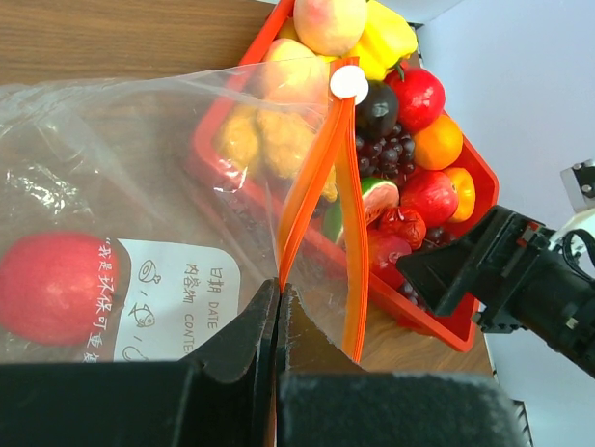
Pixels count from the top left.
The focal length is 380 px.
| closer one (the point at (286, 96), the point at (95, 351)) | The point at (95, 351). |
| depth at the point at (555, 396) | 649mm. |
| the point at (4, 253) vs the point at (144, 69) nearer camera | The point at (4, 253). |
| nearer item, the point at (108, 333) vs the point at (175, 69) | The point at (108, 333). |
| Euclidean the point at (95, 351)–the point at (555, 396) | 744mm. |
